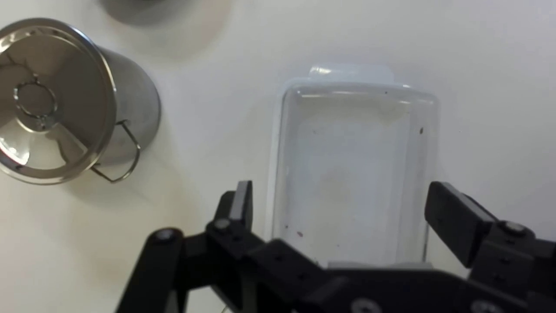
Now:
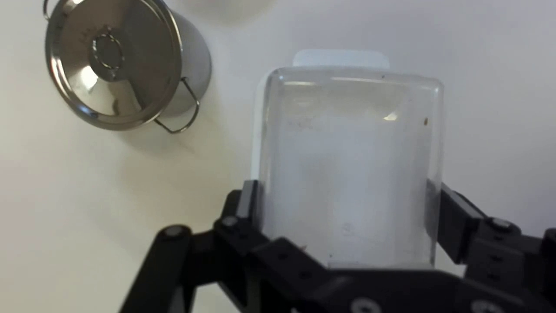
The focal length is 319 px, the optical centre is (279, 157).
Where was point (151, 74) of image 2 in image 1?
[84, 120]
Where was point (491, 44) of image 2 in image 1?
[444, 65]
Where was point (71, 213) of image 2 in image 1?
[12, 279]
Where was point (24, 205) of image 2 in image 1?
out of view
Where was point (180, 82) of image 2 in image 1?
[116, 126]
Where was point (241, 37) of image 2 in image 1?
[190, 74]
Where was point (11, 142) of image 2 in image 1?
out of view
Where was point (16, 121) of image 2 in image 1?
out of view
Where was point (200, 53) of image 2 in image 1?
[144, 93]
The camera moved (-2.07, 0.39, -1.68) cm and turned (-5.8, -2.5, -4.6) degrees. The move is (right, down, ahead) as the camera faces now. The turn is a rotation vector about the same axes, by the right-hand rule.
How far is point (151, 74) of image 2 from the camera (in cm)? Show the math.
Same point in image 1: (84, 120)
Lens distortion: small
With the camera's turn undone = (84, 120) rotated by (5.8, 2.5, 4.6) degrees = (104, 73)
Parallax in x = 104 - 151 = -47 px
Pixels from centre = 104 - 279 = -175 px
Depth = (focal length × move right - pixels from centre × move ahead) / parallax = (319 × (-2.07) - (-175) × (-1.68)) / (-47) = (-660.33 - 294) / (-47) = -954.33 / (-47) = 20.3 cm
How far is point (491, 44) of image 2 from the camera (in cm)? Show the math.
Same point in image 1: (444, 65)
Lens distortion: small
With the camera's turn undone = (444, 65) rotated by (5.8, 2.5, 4.6) degrees = (477, 41)
Parallax in x = 477 - 491 = -14 px
Pixels from centre = 477 - 279 = 198 px
Depth = (focal length × move right - pixels from centre × move ahead) / parallax = (319 × (-2.07) - 198 × (-1.68)) / (-14) = (-660.33 - (-332.64)) / (-14) = -327.69 / (-14) = 23.4 cm
